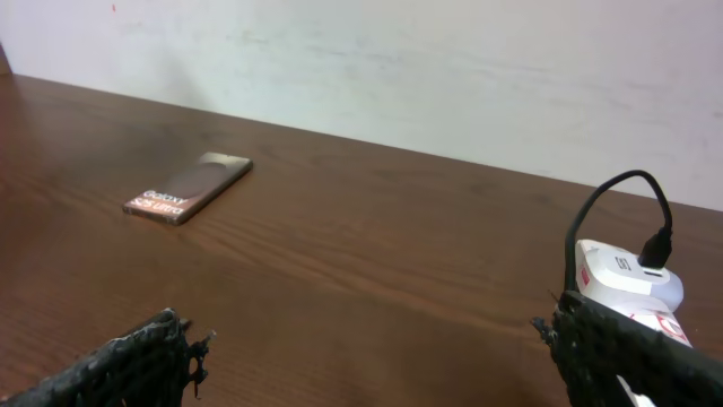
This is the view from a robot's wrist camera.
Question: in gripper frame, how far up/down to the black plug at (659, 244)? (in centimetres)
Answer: Down: 8.1 centimetres

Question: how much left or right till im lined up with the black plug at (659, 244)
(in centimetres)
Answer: Right: 24.1 centimetres

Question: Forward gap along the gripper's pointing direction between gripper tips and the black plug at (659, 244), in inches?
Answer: About 7.1 inches

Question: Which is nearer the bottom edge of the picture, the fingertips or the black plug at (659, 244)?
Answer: The fingertips

